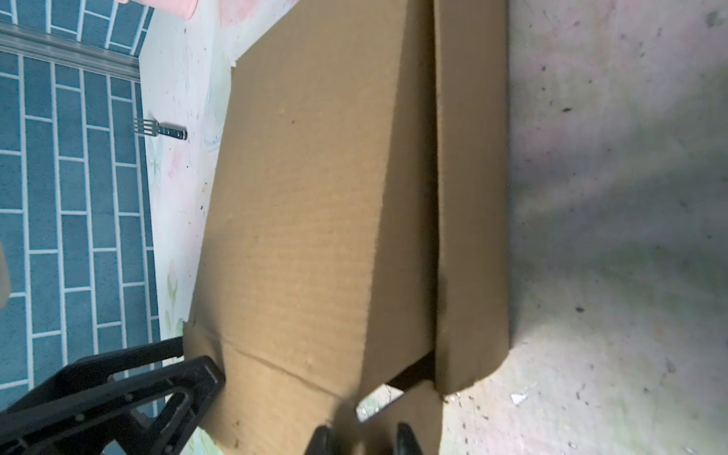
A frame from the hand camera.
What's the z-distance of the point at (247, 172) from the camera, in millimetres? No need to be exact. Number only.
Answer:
174
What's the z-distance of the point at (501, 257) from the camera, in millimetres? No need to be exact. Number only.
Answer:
141
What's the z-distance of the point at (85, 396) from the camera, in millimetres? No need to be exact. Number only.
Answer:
127
